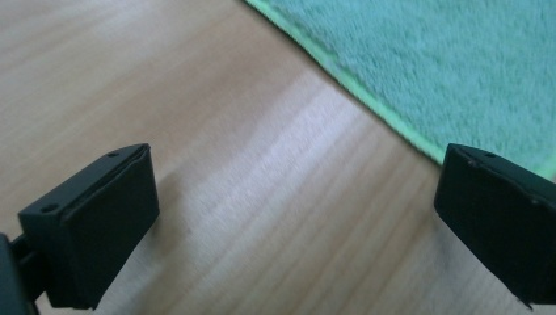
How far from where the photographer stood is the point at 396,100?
11.7 cm

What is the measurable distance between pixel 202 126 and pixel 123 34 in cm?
6.0

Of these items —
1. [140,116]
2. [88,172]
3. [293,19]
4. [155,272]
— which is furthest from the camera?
[293,19]

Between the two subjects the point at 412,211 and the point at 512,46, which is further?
the point at 512,46

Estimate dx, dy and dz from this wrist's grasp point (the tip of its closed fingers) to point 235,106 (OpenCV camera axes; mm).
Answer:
(-22, -15, 5)

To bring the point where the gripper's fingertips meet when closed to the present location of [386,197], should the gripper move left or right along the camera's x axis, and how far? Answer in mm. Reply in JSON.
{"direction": "right", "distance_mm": 34}

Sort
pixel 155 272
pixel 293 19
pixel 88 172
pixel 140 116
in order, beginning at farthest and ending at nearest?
pixel 293 19 > pixel 140 116 > pixel 155 272 > pixel 88 172

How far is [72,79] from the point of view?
0.380 ft

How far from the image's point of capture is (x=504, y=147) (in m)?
0.110

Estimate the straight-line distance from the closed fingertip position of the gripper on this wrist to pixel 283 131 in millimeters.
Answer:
6

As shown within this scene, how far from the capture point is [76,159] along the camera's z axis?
0.338 ft

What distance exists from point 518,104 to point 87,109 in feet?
0.576

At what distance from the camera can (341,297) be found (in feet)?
0.292

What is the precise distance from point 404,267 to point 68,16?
17.3 centimetres

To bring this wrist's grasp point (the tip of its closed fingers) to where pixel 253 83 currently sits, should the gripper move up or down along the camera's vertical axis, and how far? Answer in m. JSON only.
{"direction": "up", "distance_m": 0.026}

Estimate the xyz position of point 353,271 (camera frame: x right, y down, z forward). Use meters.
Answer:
(0.024, 0.037, 0.092)

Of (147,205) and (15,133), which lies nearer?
(147,205)

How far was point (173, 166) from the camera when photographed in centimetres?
10.3

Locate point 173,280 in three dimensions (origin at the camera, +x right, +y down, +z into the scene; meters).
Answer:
(-0.033, 0.039, 0.089)

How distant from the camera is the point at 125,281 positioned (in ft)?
0.291

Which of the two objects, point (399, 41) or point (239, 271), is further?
point (399, 41)

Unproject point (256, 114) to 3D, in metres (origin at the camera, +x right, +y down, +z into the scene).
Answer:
(-0.009, -0.017, 0.112)

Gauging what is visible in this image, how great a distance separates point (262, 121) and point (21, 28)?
0.116m

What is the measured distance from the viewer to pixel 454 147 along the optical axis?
8.0 centimetres

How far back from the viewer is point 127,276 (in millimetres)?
89

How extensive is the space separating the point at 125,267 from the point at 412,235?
0.312 feet
